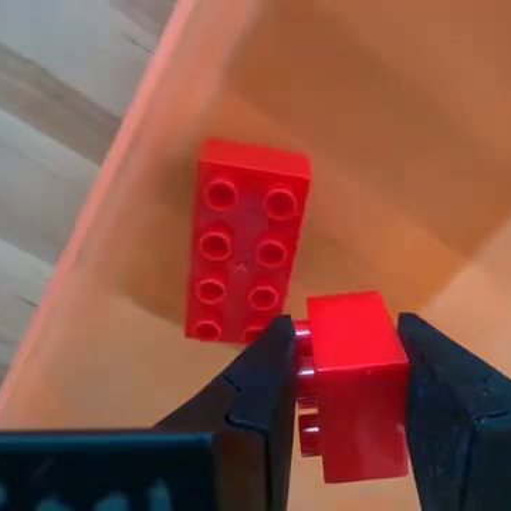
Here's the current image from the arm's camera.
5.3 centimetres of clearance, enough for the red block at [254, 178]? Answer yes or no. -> yes
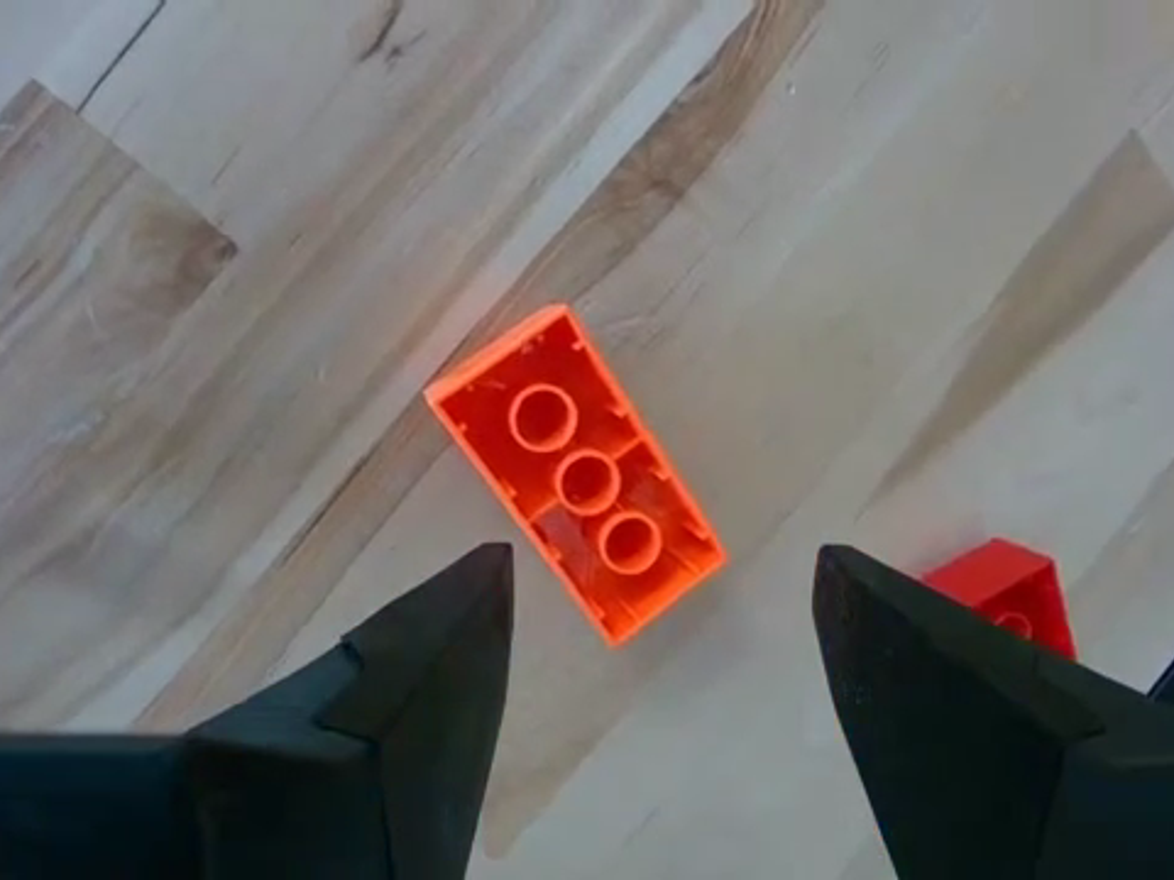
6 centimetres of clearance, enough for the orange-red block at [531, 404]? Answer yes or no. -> yes
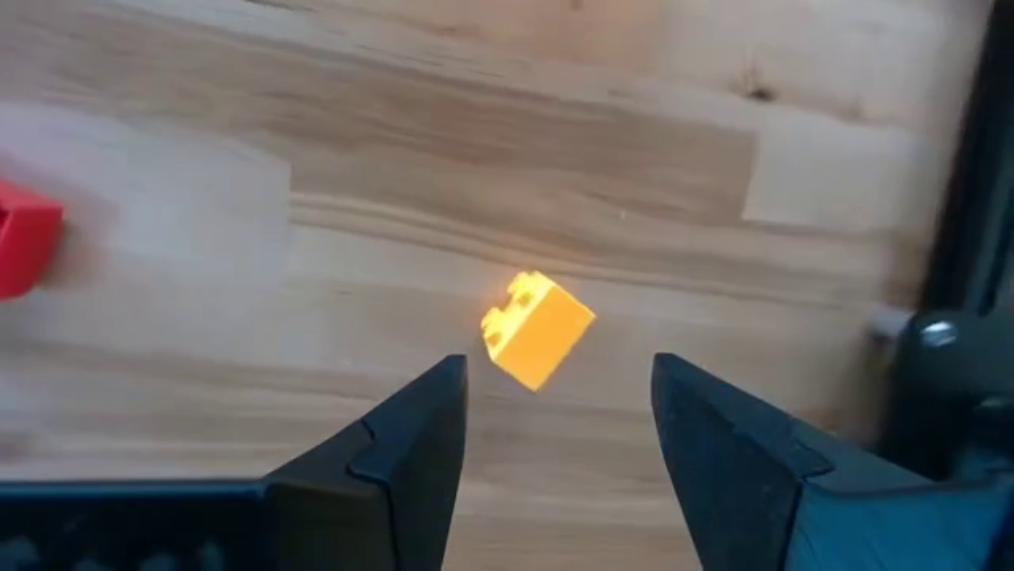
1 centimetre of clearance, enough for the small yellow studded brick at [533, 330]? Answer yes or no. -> no
